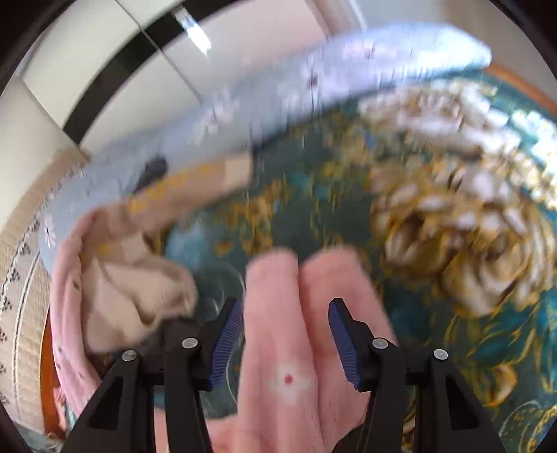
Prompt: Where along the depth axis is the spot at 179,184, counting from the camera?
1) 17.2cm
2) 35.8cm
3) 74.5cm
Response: 2) 35.8cm

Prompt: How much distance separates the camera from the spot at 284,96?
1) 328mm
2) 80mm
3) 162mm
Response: 1) 328mm

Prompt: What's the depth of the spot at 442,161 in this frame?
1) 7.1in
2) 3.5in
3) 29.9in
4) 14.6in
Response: 1) 7.1in

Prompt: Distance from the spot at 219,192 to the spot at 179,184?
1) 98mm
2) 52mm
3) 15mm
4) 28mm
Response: 1) 98mm

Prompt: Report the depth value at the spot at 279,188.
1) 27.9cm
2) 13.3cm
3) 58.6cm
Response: 1) 27.9cm

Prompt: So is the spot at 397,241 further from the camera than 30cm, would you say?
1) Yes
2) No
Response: 2) No

